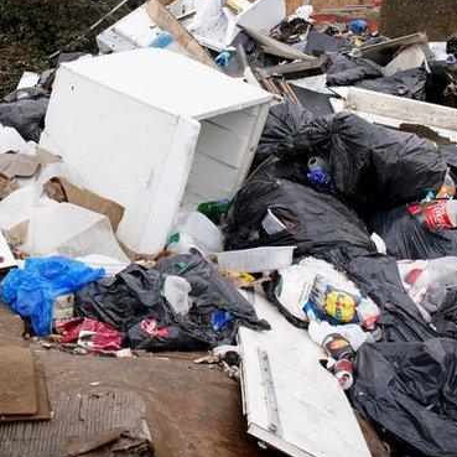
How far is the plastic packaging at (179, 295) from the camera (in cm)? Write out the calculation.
Endpoints: (177, 275), (177, 314)
Real size ≈ 15.2 cm
Size in pixels = 314 − 275 = 39 px
Focal length ≈ 810 px
Distance = focal length × real size ÷ size in pixels = 810 × 15.2 ÷ 39 = 315.7 cm
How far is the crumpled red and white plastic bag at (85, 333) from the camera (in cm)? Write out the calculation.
Endpoints: (55, 325), (123, 345)
Real size ≈ 26.1 cm
Size in pixels = √((123 − 55)² + (345 − 325)²) = 71 px
Distance = focal length × real size ÷ size in pixels = 810 × 26.1 ÷ 71 = 297.8 cm
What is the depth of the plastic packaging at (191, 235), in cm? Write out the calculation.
Endpoints: (169, 238), (223, 238)
Real size ≈ 27.3 cm
Size in pixels = 223 − 169 = 54 px
Distance = focal length × real size ÷ size in pixels = 810 × 27.3 ÷ 54 = 409.5 cm
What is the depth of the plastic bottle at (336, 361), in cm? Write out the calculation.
Endpoints: (336, 333), (344, 390)
Real size ≈ 22.5 cm
Size in pixels = √((344 − 336)² + (390 − 333)²) = 58 px
Distance = focal length × real size ÷ size in pixels = 810 × 22.5 ÷ 58 = 314.2 cm
